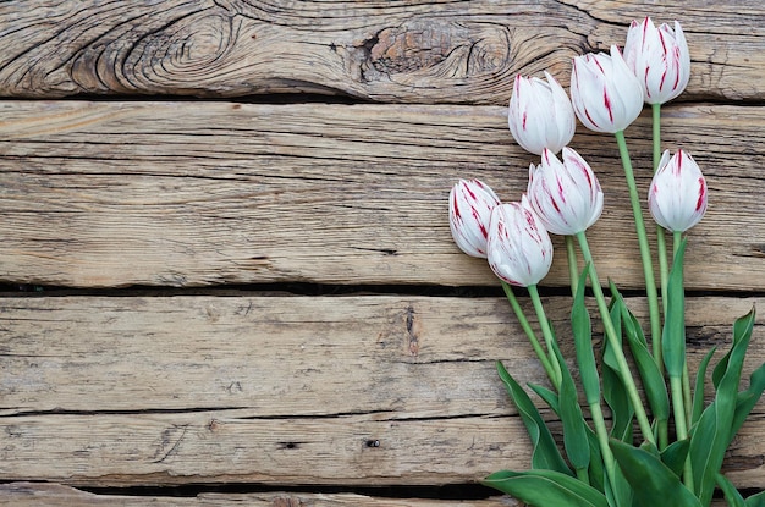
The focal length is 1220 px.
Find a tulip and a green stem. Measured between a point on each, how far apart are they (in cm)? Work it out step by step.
Tulip: pixel (518, 244), depth ≈ 80.0 cm
Green stem: pixel (659, 233), depth ≈ 84.1 cm
Offset in the image plane ≈ 10.2 cm
Depth offset = 84.1 − 80.0 = 4.1 cm
Total distance = √(offset in the image plane² + depth offset²) = √(10.2² + 4.1²) = 11.0 cm
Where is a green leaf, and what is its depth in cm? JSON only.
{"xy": [616, 382], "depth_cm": 83.6}
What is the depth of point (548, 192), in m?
0.80
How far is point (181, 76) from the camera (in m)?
0.88
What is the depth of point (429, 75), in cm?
88.2
